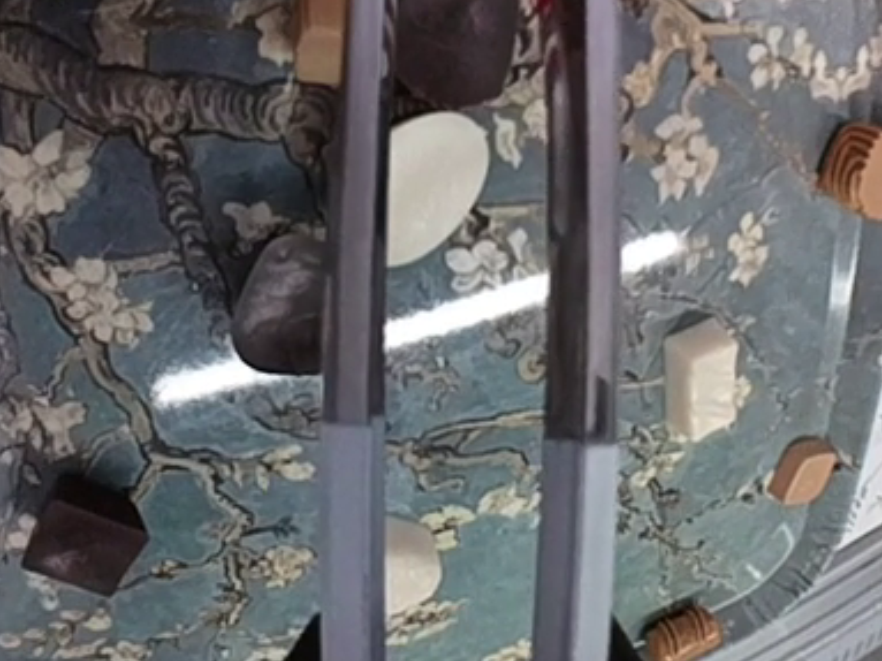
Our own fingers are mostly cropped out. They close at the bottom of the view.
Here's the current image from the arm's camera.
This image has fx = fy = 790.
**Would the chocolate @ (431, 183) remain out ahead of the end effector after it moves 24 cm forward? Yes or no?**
no

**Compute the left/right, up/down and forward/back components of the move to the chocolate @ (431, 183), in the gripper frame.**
left: 0.7 cm, up: 2.5 cm and forward: 10.1 cm

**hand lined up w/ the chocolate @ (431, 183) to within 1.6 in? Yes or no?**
yes

